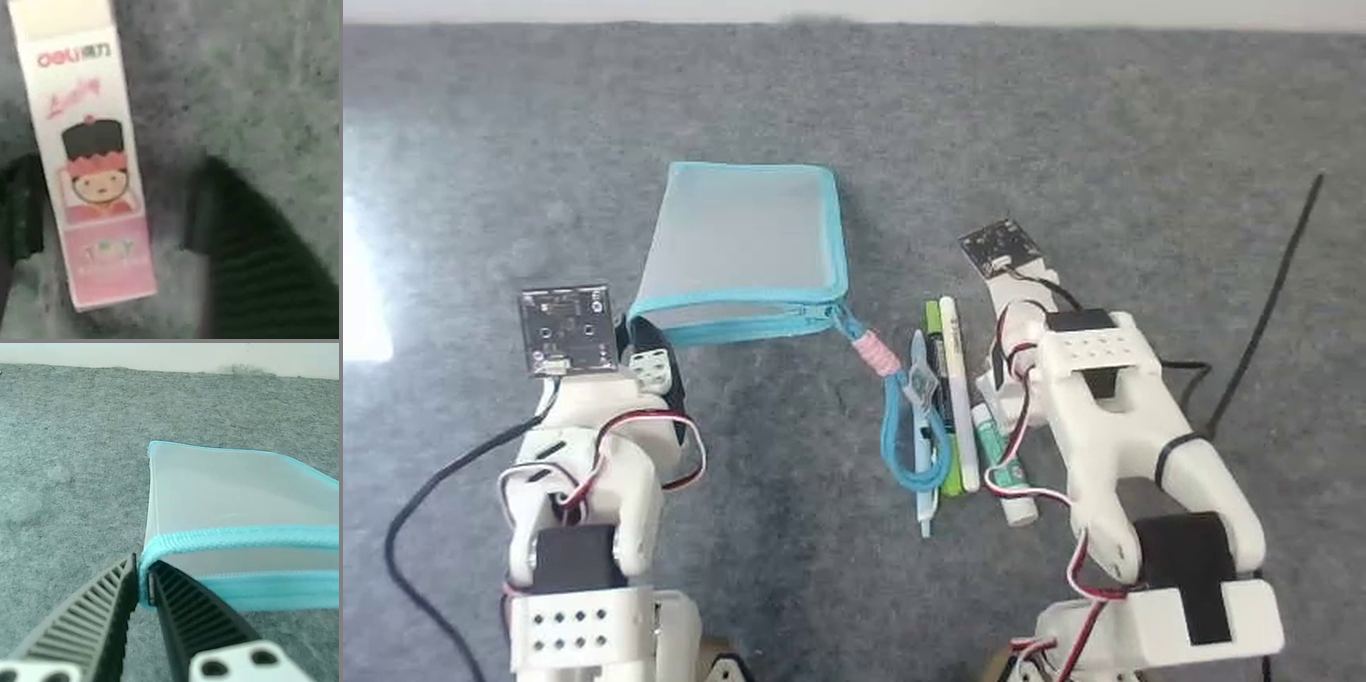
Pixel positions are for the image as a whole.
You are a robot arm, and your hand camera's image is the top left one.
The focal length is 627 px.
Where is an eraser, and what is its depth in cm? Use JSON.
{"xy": [80, 120], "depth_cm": 10.6}
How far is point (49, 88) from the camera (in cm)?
10.4
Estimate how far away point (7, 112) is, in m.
0.12
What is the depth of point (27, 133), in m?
0.12
